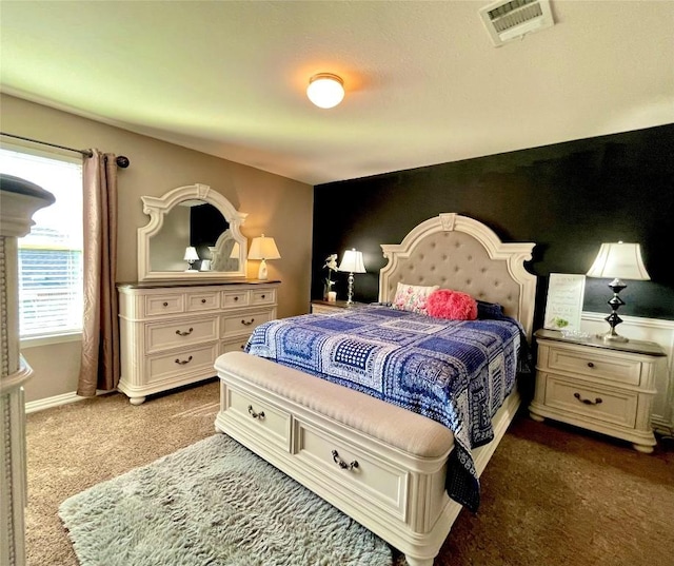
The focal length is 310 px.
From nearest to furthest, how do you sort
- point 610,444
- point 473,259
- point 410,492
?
point 410,492 → point 610,444 → point 473,259

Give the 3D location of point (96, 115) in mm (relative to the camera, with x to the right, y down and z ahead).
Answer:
(-1972, -1372, 2559)

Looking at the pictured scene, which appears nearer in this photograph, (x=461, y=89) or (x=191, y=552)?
(x=191, y=552)

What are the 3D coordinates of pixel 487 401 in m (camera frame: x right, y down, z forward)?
(0.83, 0.65, 1.73)

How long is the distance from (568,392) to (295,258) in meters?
3.38

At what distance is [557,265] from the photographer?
111 inches

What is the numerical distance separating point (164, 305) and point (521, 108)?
3214 millimetres

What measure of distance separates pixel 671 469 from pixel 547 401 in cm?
74

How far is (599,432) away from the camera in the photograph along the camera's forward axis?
2.37 m

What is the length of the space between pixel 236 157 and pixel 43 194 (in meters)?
3.21

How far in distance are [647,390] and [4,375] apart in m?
3.26

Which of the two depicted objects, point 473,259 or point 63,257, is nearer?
point 63,257

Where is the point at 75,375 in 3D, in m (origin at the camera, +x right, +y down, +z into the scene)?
(-2.23, 0.79, 2.66)

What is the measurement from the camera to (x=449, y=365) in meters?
1.53

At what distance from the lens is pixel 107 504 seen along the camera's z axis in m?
1.56

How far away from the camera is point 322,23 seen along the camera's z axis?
58.6 inches

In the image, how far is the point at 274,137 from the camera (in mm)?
2879

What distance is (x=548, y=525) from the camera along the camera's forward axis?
60.7 inches

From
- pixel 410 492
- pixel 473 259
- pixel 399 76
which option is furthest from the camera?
pixel 473 259

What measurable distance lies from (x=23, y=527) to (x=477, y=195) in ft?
12.0

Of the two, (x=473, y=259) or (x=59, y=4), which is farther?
(x=473, y=259)

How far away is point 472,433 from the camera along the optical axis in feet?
5.10

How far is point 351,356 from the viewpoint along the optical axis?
1.76m
